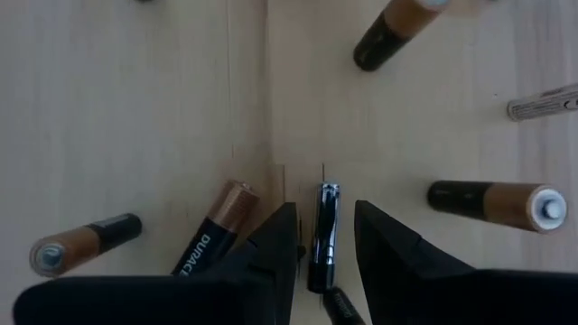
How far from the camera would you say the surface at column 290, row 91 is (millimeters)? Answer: approx. 124mm
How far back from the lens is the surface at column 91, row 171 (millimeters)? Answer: approx. 114mm
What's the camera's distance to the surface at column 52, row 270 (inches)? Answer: approx. 2.9in
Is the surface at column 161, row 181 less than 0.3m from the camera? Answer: yes
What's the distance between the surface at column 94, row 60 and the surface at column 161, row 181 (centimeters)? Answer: approx. 5.5cm
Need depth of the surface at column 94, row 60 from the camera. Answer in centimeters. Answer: approx. 11.6cm
